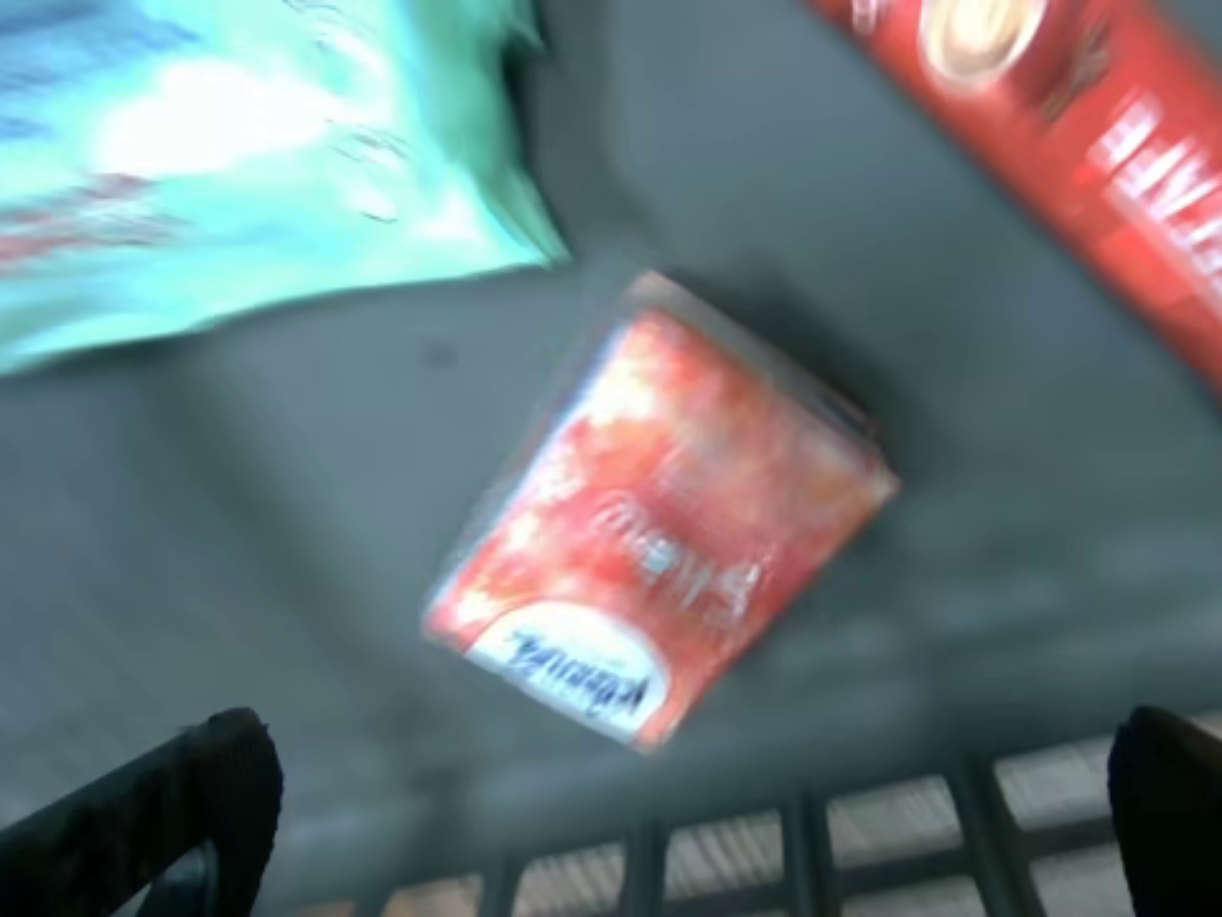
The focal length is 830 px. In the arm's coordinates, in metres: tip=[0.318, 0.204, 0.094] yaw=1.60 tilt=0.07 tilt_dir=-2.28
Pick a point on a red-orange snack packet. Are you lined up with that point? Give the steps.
Red-orange snack packet: at (706, 480)
Spot straight below the gripper: (713, 546)
Offset right in the image ≈ -0.001 m
Offset up in the image ≈ 0.012 m
Image right, in the arm's axes = (cos(yaw), sin(yaw)) = (cos(1.60), sin(1.60)) = (-0.029, 1.000)
Image up, in the arm's axes = (-sin(yaw), cos(yaw)) = (-1.000, -0.029)
Move = offset right * image right + offset up * image up = -0.001 * (-0.029, 1.000) + 0.012 * (-1.000, -0.029) = (-0.012, -0.001) m
New position = tip + move = (0.318, 0.204) + (-0.012, -0.001) = (0.306, 0.203) m
Distance to move = sqrt((-0.012)^2 + (-0.001)^2) = 0.012 m
Lined up (within 0.02 m)? 0.012 < 0.02, so yes
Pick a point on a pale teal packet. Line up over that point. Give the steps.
Pale teal packet: at (179, 164)
Spot straight below the gripper: (713, 546)
Offset right in the image ≈ -0.079 m
Offset up in the image ≈ 0.060 m
Image right, in the arm's axes = (cos(yaw), sin(yaw)) = (cos(1.60), sin(1.60)) = (-0.029, 1.000)
Image up, in the arm's axes = (-sin(yaw), cos(yaw)) = (-1.000, -0.029)
Move = offset right * image right + offset up * image up = -0.079 * (-0.029, 1.000) + 0.060 * (-1.000, -0.029) = (-0.058, -0.081) m
New position = tip + move = (0.318, 0.204) + (-0.058, -0.081) = (0.260, 0.123) m
Distance to move = sqrt((-0.058)^2 + (-0.081)^2) = 0.100 m
Lined up already (within 0.02 m)? 0.100 >= 0.02, so no
